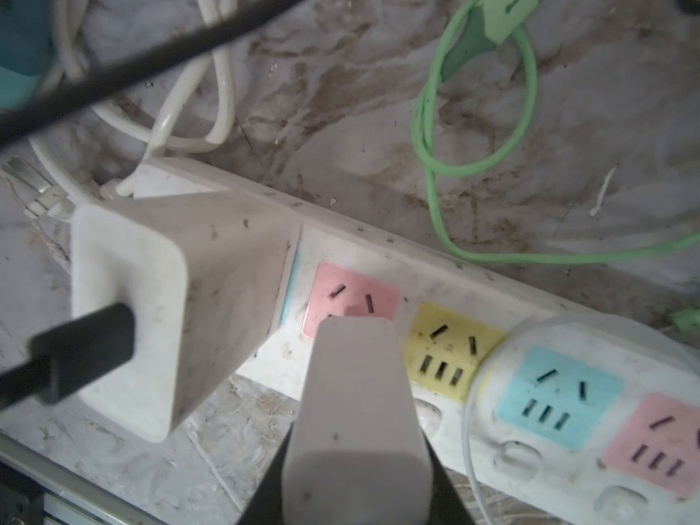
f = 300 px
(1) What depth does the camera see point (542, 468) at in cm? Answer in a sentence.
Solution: It's 12.1 centimeters away.
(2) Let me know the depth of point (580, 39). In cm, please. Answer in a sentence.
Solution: The depth is 10.7 centimeters.
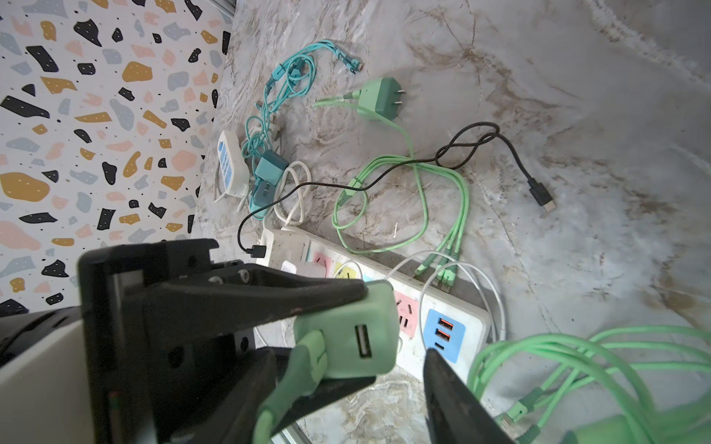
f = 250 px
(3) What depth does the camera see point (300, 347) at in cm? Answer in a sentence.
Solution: It's 9.1 centimeters away.
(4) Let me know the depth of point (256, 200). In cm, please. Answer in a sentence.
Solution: The depth is 40.5 centimeters.
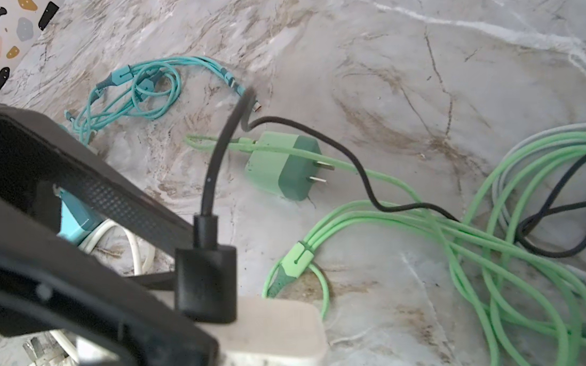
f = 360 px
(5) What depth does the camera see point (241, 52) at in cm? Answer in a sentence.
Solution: It's 38.2 centimeters away.
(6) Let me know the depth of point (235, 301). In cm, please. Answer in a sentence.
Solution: The depth is 8.2 centimeters.
